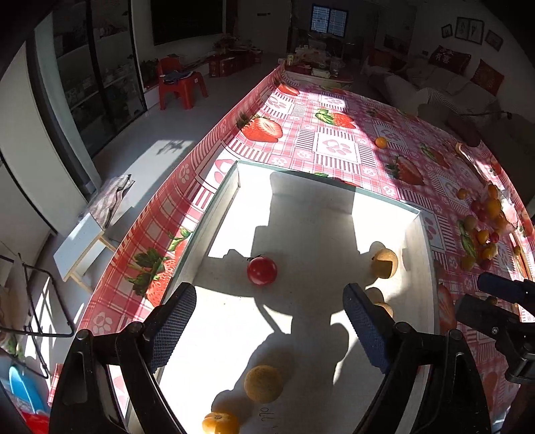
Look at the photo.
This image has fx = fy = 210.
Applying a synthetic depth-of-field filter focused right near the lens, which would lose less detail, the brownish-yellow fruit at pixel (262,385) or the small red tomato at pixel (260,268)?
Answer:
the brownish-yellow fruit
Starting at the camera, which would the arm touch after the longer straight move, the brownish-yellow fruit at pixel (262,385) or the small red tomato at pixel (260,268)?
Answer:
the small red tomato
